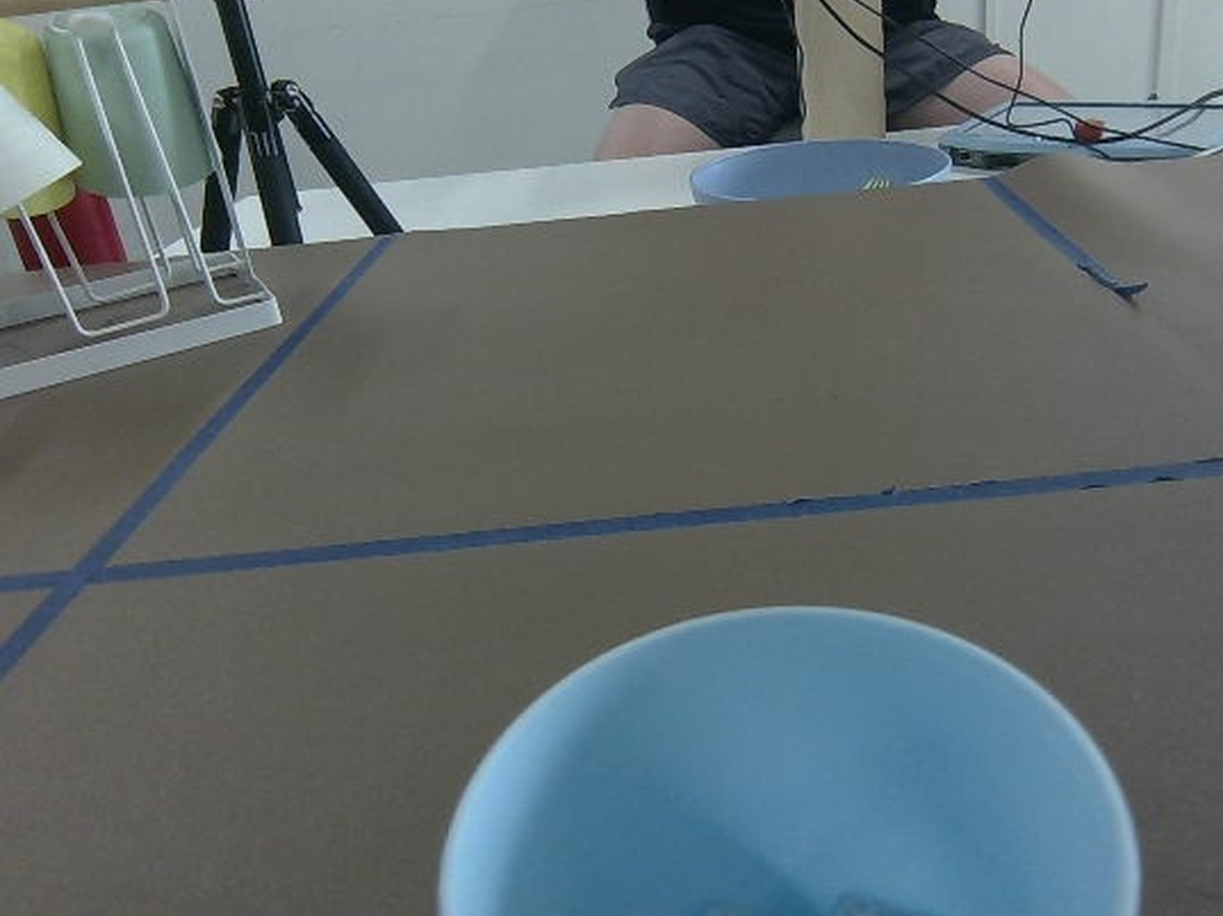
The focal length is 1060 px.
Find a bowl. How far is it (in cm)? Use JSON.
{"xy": [761, 762], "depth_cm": 16.1}
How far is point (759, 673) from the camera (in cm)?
15.7
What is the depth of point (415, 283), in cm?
60.4
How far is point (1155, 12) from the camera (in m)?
2.493
